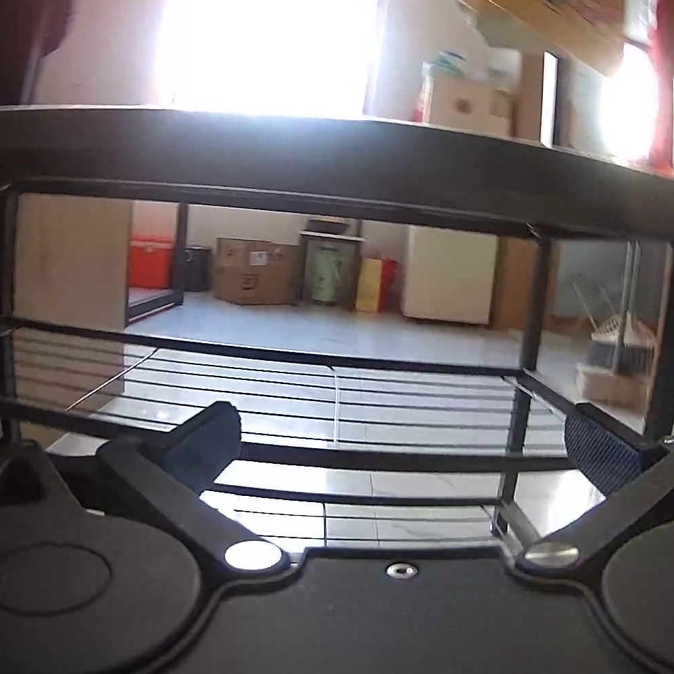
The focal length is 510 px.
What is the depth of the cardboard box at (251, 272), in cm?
300.0
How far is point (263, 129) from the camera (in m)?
0.275
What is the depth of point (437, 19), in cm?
319.5
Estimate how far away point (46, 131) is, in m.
0.258
